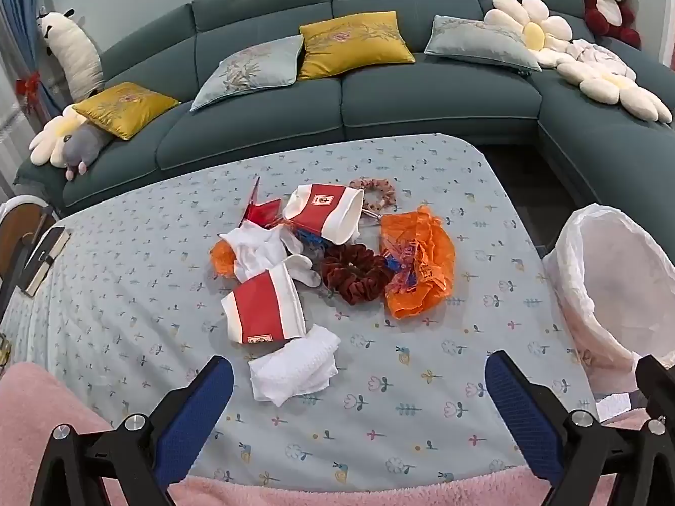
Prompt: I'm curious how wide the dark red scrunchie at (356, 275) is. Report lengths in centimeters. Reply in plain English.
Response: A grasp on the dark red scrunchie at (356, 275) requires a jaw opening of about 6.4 cm.

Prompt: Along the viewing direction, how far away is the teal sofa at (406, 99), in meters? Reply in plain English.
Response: The teal sofa at (406, 99) sits 0.867 m from the camera.

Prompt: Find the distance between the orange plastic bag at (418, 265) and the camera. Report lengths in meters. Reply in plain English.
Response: The estimated depth of the orange plastic bag at (418, 265) from the camera is 0.354 m.

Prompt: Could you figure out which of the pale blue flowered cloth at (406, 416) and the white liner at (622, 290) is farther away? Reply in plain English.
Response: Depth comparison of the pale blue flowered cloth at (406, 416) and the white liner at (622, 290): the farther is the white liner.

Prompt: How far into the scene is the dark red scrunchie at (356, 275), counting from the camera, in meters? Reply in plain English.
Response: From the lens, the dark red scrunchie at (356, 275) is about 0.357 m away.

